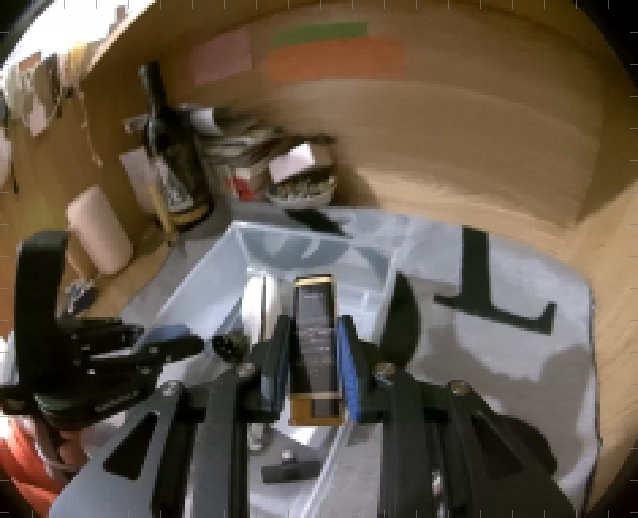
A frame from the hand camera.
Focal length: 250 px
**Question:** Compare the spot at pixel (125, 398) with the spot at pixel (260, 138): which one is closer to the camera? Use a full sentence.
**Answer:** Out of the spot at pixel (125, 398) and the spot at pixel (260, 138), closest to the camera is the spot at pixel (125, 398).

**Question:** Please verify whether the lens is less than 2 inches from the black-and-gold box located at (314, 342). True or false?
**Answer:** false

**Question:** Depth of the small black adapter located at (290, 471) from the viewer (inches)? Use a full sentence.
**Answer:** The distance from the camera to the small black adapter located at (290, 471) is 5.0 inches.

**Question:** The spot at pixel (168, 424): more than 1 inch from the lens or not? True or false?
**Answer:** true

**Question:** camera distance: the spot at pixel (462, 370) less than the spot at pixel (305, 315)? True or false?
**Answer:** false

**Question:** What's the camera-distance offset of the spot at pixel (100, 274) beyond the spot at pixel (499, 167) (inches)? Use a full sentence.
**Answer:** The depth offset of the spot at pixel (100, 274) relative to the spot at pixel (499, 167) is 3.3 inches.

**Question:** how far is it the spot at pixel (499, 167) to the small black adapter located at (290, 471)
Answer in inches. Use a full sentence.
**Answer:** distance from the spot at pixel (499, 167) to the small black adapter located at (290, 471) is roughly 16.3 inches

